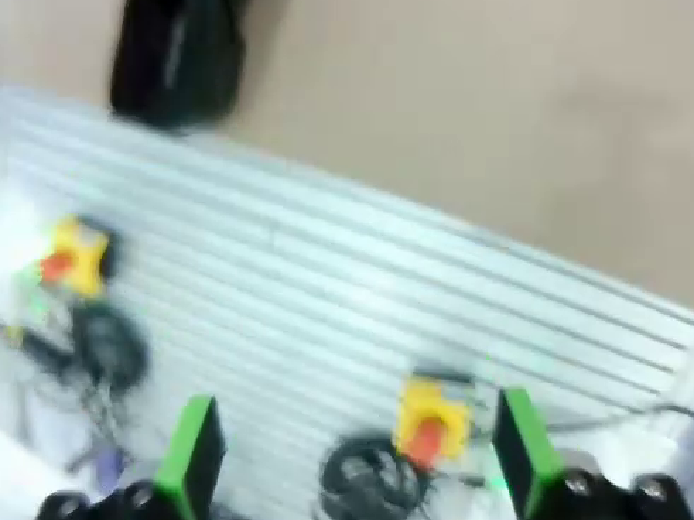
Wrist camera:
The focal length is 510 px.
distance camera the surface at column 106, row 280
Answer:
66.5cm
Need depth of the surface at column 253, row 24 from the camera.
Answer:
35.1cm
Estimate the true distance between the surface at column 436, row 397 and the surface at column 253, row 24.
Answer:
38.8cm
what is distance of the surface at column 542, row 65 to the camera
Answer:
30.2cm
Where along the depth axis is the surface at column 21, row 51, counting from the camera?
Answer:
42.7cm
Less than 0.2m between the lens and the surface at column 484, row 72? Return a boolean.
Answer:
false
